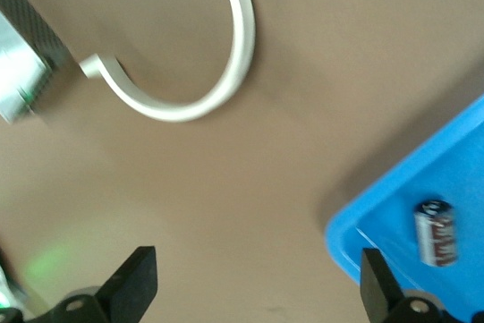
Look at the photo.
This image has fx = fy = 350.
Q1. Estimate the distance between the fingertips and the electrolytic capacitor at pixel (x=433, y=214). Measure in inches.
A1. 6.8 in.

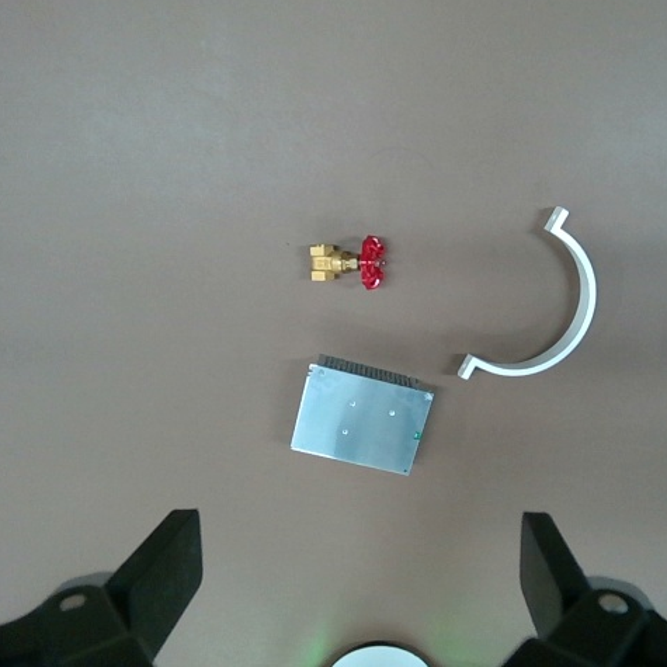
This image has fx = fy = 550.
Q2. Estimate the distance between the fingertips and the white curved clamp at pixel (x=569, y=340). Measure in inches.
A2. 17.7 in.

